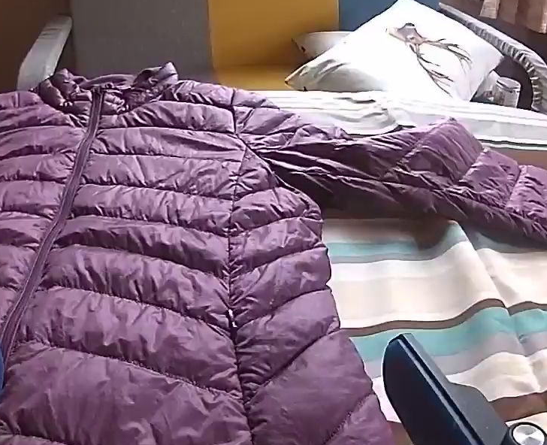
**Does the spot at (538,204) lie beyond 50 inches of the camera?**
No

**how far the spot at (538,204) from the spot at (544,367)**
9.2 inches

**I'm trying to figure out how much farther back the spot at (249,19) is than the spot at (497,350). Any idea?**
35.4 inches

**From this vantage point, how far off is the spot at (95,358)?**
10.3 inches

**Distance between the spot at (497,350) and the spot at (14,276) please**
15.0 inches

**Say whether the spot at (14,276) is located less than 22 inches from the camera that shot this.**
Yes

**From the camera, how far is the spot at (83,227)?**
14.4 inches

